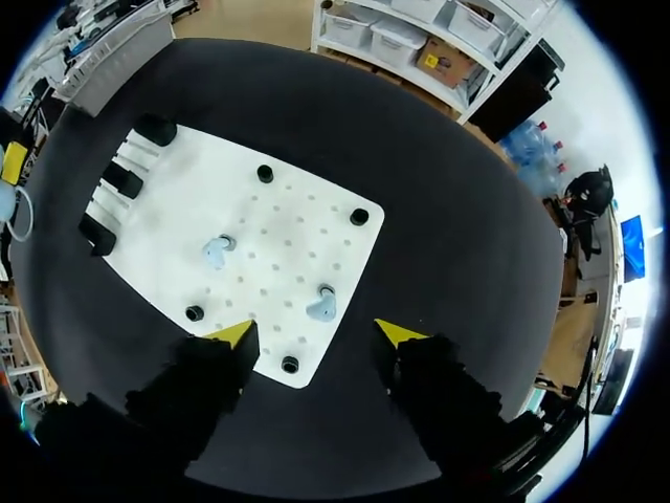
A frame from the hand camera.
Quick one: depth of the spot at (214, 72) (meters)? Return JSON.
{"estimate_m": 0.196}

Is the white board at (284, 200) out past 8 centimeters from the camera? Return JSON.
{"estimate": true}

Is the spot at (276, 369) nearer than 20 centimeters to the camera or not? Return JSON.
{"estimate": true}

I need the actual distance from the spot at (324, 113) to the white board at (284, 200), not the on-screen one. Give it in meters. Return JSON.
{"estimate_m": 0.105}

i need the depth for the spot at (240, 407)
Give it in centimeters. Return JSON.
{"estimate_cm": 13.9}

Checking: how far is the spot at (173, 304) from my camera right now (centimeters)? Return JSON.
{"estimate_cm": 14.4}

